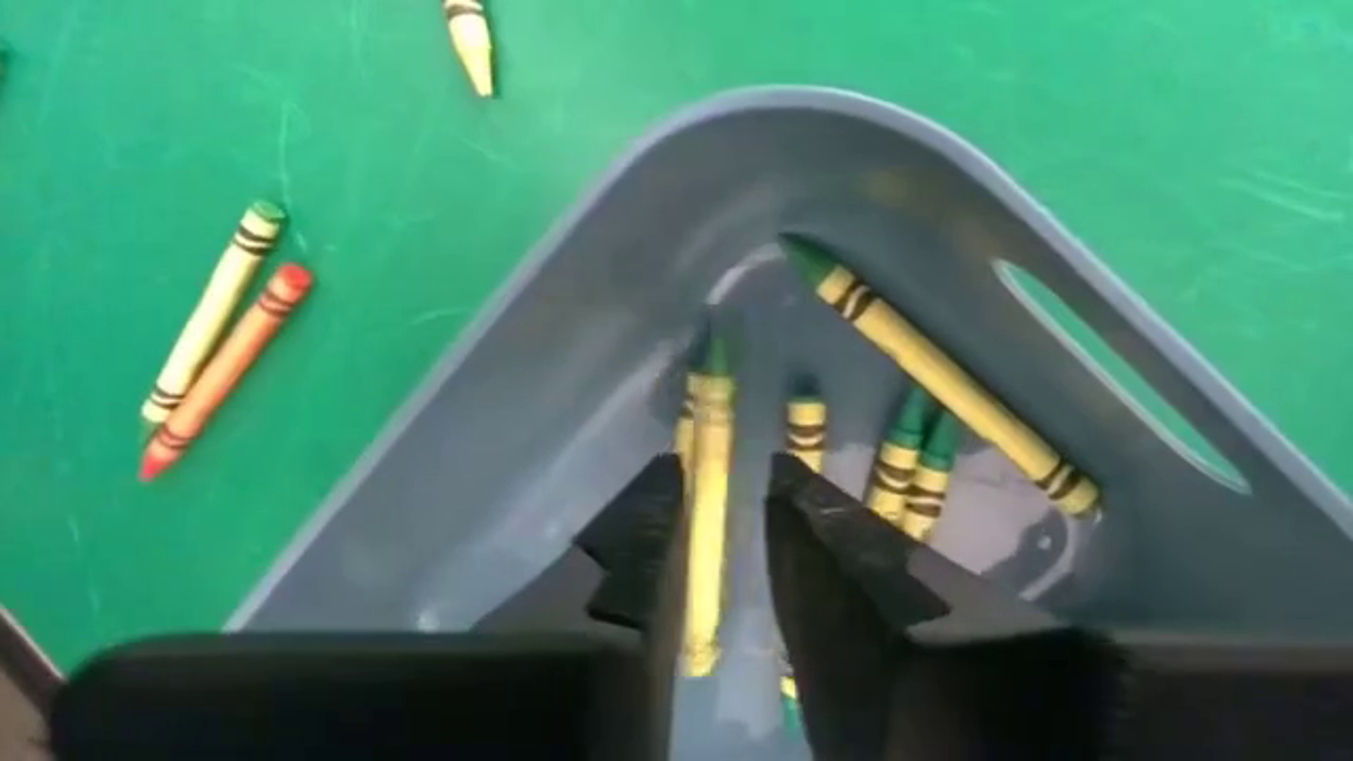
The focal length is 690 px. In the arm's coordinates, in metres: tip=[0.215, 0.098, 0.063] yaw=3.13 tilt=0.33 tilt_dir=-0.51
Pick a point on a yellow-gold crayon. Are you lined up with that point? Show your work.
Yellow-gold crayon: at (715, 390)
Where the gripper would land: (786, 404)
Gap right in the picture ≈ -0.015 m
Gap up in the picture ≈ 0.005 m
Picture right, in the arm's axes = (cos(yaw), sin(yaw)) = (cos(3.13), sin(3.13)) = (-1.000, 0.012)
Picture up, in the arm's axes = (-sin(yaw), cos(yaw)) = (-0.012, -1.000)
Move = gap right · picture right + gap up · picture up = -0.015 · (-1.000, 0.012) + 0.005 · (-0.012, -1.000) = (0.015, -0.005) m
Goal = tip + move = (0.215, 0.098) + (0.015, -0.005) = (0.230, 0.093) m
Distance to move = √(0.015² + (-0.005)²) = 0.016 m
Lined up (within 0.02 m)? 0.016 < 0.02, so yes
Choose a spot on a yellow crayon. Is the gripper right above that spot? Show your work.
Yellow crayon: at (833, 282)
Where the gripper would land: (786, 404)
Gap right in the picture ≈ 0.010 m
Gap up in the picture ≈ 0.029 m
Picture right, in the arm's axes = (cos(yaw), sin(yaw)) = (cos(3.13), sin(3.13)) = (-1.000, 0.012)
Picture up, in the arm's axes = (-sin(yaw), cos(yaw)) = (-0.012, -1.000)
Move = gap right · picture right + gap up · picture up = 0.010 · (-1.000, 0.012) + 0.029 · (-0.012, -1.000) = (-0.010, -0.029) m
Goal = tip + move = (0.215, 0.098) + (-0.010, -0.029) = (0.205, 0.069) m
Distance to move = √((-0.010)² + (-0.029)²) = 0.031 m
Lined up (within 0.02 m)? 0.031 ≥ 0.02, so no
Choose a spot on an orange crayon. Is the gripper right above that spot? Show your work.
Orange crayon: at (292, 277)
Where the gripper would land: (786, 404)
Gap right in the picture ≈ -0.138 m
Gap up in the picture ≈ 0.028 m
Picture right, in the arm's axes = (cos(yaw), sin(yaw)) = (cos(3.13), sin(3.13)) = (-1.000, 0.012)
Picture up, in the arm's axes = (-sin(yaw), cos(yaw)) = (-0.012, -1.000)
Move = gap right · picture right + gap up · picture up = -0.138 · (-1.000, 0.012) + 0.028 · (-0.012, -1.000) = (0.138, -0.030) m
Goal = tip + move = (0.215, 0.098) + (0.138, -0.030) = (0.353, 0.068) m
Distance to move = √(0.138² + (-0.030)²) = 0.141 m
Lined up (within 0.02 m)? 0.141 ≥ 0.02, so no
